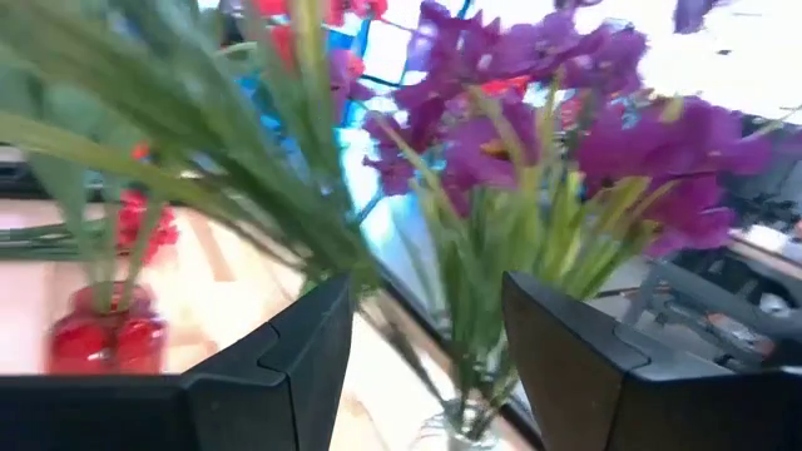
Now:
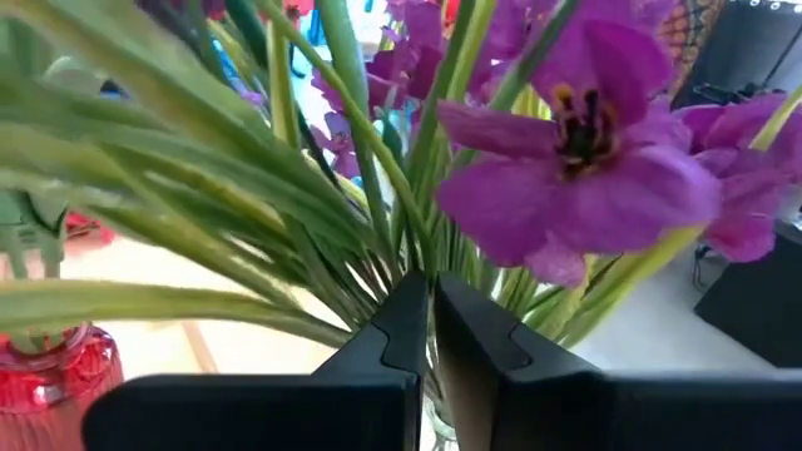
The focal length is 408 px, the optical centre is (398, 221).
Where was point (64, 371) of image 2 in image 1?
[119, 337]
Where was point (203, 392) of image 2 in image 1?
on the gripper
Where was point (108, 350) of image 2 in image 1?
[158, 328]
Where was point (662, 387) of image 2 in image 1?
on the gripper
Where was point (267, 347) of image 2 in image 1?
hidden
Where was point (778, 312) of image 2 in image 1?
out of view
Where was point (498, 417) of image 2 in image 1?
on the gripper
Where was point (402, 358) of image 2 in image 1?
on the gripper
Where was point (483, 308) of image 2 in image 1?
on the gripper
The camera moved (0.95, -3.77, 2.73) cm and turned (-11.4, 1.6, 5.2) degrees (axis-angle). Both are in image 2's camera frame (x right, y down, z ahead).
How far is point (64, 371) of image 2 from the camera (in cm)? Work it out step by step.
Same point in image 1: (119, 337)
Lens distortion: small
Without the rotation = (119, 337) rotated by (11.4, -1.6, -5.2) degrees = (122, 279)
Parallax in y = 279 - 371 = -92 px
Pixels from centre = 279 - 221 = 58 px
Depth = (focal length * move down - pixels from centre * move ahead) / parallax = (408 * (-3.77) - 58 * 2.73) / (-92) = (-1538.16 - 158.34) / (-92) = -1696.5 / (-92) = 18.4 cm
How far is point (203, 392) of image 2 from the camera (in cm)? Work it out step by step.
Same point in image 1: it moves with the camera, so can't triangulate
Depth: about 3.3 cm
